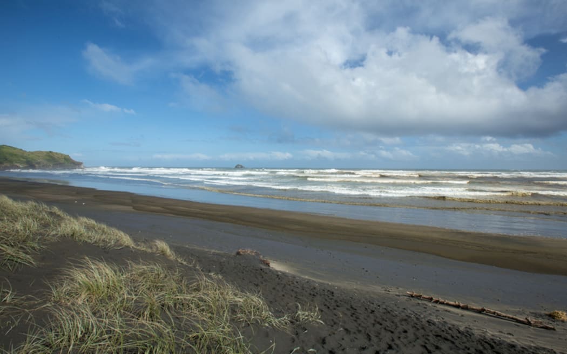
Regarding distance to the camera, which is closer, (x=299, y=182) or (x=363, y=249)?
(x=363, y=249)

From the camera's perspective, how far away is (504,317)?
4.91 metres

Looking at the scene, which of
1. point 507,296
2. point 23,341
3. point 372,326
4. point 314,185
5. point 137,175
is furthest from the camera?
point 137,175

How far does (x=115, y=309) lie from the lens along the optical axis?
129 inches

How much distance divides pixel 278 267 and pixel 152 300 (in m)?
3.99

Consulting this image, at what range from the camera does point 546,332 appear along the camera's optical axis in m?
4.44

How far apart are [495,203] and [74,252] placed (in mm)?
23985

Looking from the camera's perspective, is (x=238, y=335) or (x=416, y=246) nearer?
(x=238, y=335)

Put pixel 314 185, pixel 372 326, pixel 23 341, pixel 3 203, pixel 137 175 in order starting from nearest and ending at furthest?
pixel 23 341 < pixel 372 326 < pixel 3 203 < pixel 314 185 < pixel 137 175

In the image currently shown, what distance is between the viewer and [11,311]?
9.77 ft

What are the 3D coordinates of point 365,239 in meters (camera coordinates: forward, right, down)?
(10.40, 2.86, 2.18)

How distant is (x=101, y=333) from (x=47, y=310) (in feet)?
2.74

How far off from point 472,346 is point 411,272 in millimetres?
3812

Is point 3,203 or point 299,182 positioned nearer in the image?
point 3,203

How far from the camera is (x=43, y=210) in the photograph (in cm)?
1040

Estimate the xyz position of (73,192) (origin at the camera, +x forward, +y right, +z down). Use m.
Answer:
(23.91, -16.74, 1.23)

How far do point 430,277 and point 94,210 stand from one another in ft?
50.5

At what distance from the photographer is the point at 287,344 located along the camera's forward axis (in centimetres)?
317

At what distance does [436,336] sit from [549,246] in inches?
358

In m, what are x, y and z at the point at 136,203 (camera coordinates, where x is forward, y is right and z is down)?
(18.55, -9.11, 1.62)

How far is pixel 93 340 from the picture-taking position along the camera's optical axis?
2.63 m

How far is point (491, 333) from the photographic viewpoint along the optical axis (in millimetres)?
4207

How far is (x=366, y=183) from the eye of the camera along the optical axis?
124 feet
